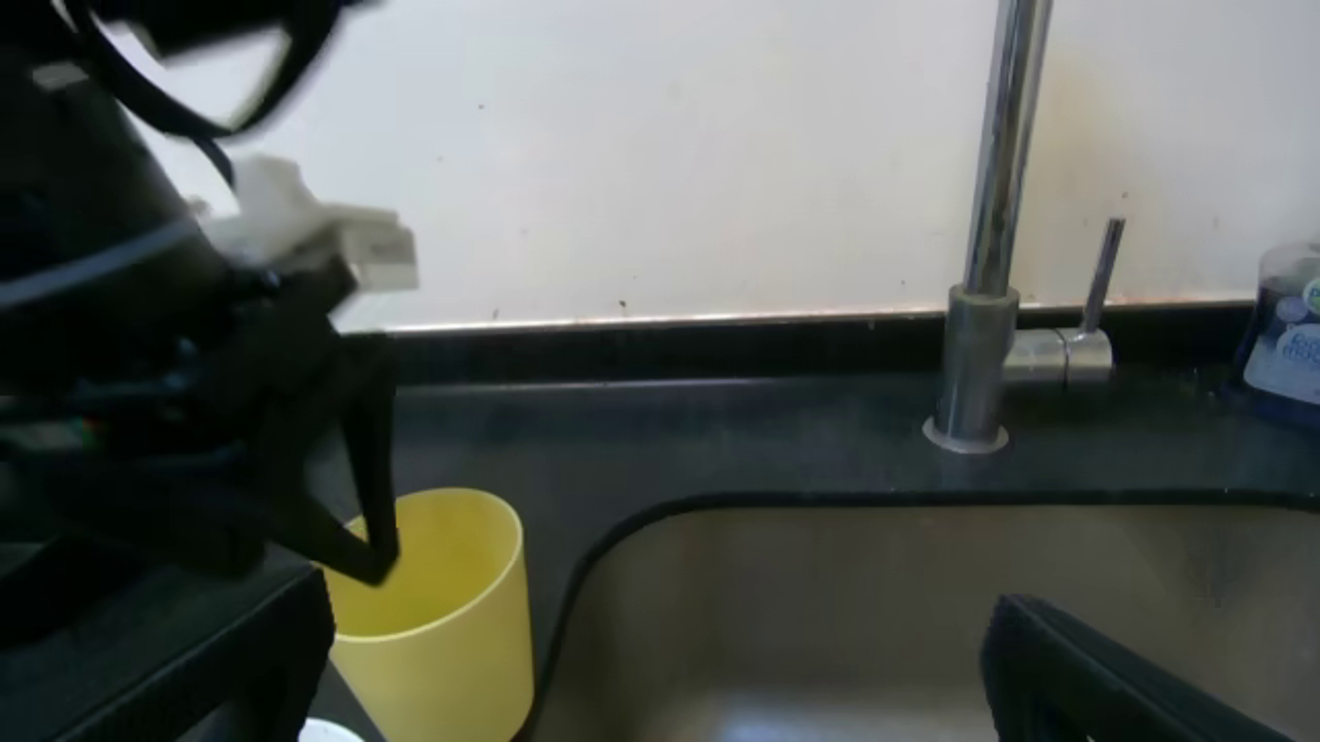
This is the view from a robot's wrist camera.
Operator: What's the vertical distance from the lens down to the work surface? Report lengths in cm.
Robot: The camera is at 24.3 centimetres.
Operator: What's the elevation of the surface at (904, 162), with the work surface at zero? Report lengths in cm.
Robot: Its height is 14.5 centimetres.
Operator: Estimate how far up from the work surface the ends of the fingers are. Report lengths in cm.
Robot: The tips are 16.9 centimetres up.
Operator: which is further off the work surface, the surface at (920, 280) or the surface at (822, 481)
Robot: It's the surface at (920, 280).
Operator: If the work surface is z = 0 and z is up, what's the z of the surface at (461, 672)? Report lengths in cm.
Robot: Its height is 6.0 centimetres.
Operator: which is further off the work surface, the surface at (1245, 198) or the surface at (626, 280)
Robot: The surface at (1245, 198) is higher.
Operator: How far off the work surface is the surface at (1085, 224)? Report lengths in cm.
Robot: It's 9.5 centimetres up.
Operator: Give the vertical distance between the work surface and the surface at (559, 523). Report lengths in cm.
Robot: It's 0.0 centimetres up.
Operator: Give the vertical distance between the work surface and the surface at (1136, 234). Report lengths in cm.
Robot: Its height is 8.6 centimetres.
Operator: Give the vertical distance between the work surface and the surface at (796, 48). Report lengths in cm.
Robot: It's 21.7 centimetres up.
